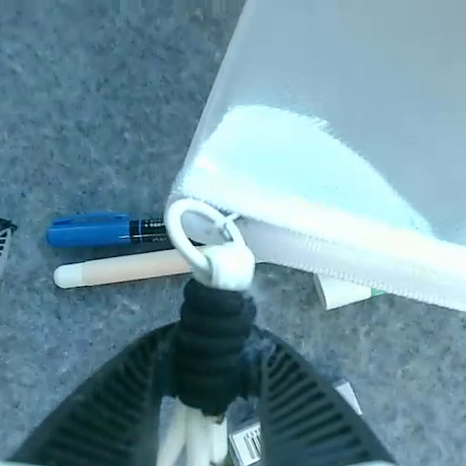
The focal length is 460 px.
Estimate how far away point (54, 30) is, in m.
0.238
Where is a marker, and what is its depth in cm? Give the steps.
Position in the image: (100, 228)
Edges: (106, 212), (107, 246)
Span in pixels = √((107 - 106)² + (246 - 212)²) = 34 px
Actual span ≈ 1.6 cm
Depth = focal length × actual span / span in pixels = 460 × 1.6 / 34 = 21.6 cm
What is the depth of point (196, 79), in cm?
23.6
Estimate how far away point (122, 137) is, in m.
0.234
